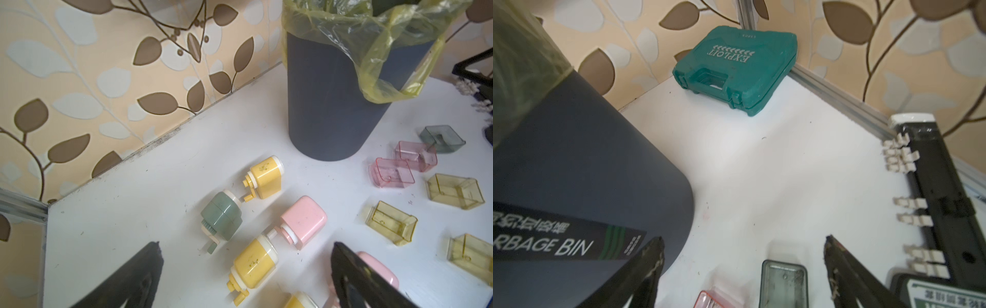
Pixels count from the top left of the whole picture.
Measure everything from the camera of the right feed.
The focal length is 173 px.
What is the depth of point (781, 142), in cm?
30.7
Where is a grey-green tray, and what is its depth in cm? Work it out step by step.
Location: (784, 282)
Endpoints: (760, 283), (807, 283)
Apparent size = 807 - 760 = 47 px
Real size: about 5.3 cm
Distance = focal length * real size / apparent size = 173 * 5.3 / 47 = 19.5 cm
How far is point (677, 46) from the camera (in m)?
0.49
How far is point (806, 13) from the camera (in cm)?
36.3
